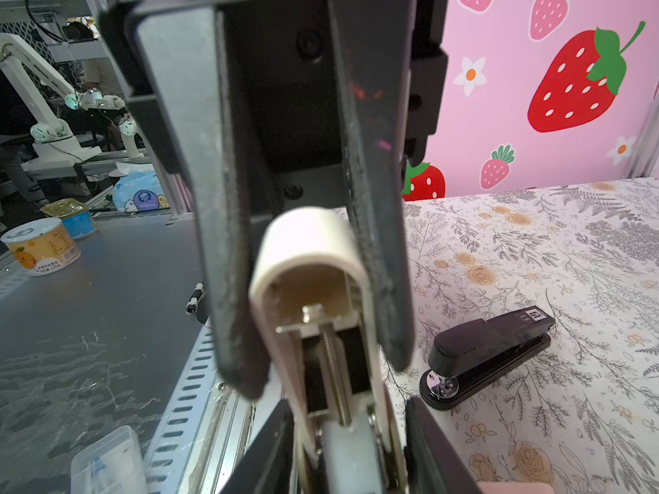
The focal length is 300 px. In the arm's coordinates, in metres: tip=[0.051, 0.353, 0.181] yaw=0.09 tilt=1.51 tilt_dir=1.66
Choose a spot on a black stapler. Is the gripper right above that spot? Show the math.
Black stapler: at (479, 348)
Spot straight below the gripper: (346, 416)
Gap right in the image ≈ 0.109 m
Gap up in the image ≈ 0.121 m
Image right, in the arm's axes = (cos(yaw), sin(yaw)) = (cos(0.09), sin(0.09)) = (0.996, 0.090)
Image up, in the arm's axes = (-sin(yaw), cos(yaw)) = (-0.090, 0.996)
Move = gap right * image right + gap up * image up = 0.109 * (0.996, 0.090) + 0.121 * (-0.090, 0.996) = (0.098, 0.130) m
New position = tip + move = (0.051, 0.353) + (0.098, 0.130) = (0.149, 0.483) m
Distance to move = sqrt(0.098^2 + 0.130^2) = 0.163 m
Lined up (within 0.02 m)? 0.163 >= 0.02, so no
